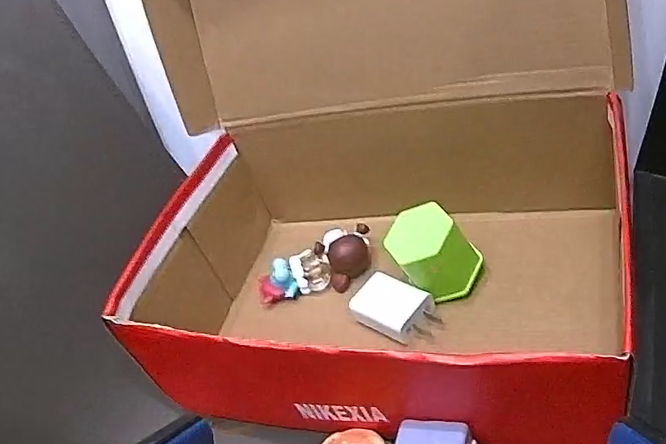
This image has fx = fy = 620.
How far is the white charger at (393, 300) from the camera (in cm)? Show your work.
True span: about 3.7 cm
Endpoints: (378, 331), (403, 282)
Span in pixels = sqrt((403 - 378)^2 + (331 - 282)^2) = 55 px
Distance = focal length * true span / span in pixels = 620 * 3.7 / 55 = 41.7 cm
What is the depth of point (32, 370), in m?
0.355
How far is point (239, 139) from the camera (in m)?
0.472
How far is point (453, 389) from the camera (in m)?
0.290
